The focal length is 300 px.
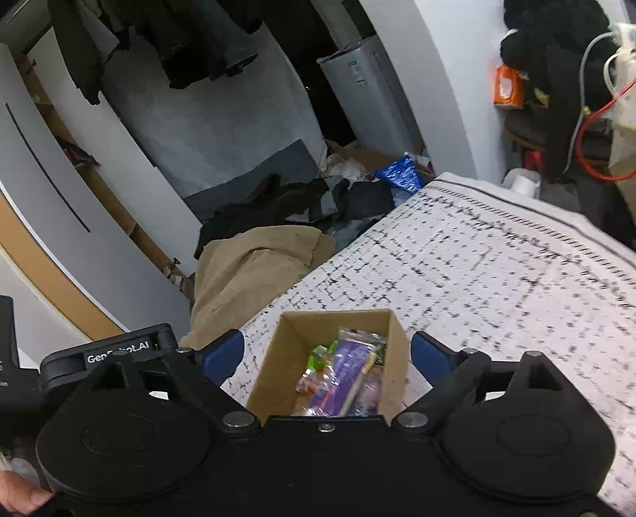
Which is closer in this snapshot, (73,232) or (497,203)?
(497,203)

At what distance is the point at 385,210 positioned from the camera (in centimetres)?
133.3

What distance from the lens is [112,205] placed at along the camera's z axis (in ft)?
4.506

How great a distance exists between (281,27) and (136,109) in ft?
3.435

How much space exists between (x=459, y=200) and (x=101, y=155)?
5.896ft

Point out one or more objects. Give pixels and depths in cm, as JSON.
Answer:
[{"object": "box", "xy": [274, 370], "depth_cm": 34.5}, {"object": "purple packet", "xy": [342, 378], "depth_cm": 30.5}]

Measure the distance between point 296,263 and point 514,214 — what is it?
1.854ft

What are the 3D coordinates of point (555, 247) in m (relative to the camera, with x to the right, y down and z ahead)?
(0.324, -0.019, 0.328)

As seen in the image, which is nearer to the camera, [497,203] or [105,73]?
[497,203]

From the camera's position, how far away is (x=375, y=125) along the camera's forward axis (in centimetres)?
135.6

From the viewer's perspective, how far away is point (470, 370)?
0.075 m

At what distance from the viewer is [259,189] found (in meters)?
1.706

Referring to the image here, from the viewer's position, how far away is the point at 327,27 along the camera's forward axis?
155.7cm

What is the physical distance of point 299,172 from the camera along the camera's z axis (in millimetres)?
1848

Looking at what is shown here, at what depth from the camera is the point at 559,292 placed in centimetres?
29.4

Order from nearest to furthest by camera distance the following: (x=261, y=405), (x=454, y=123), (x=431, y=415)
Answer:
(x=431, y=415) → (x=261, y=405) → (x=454, y=123)

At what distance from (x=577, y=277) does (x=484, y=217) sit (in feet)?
0.646

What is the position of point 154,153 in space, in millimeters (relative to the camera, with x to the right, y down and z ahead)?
(-1041, -647, 1485)
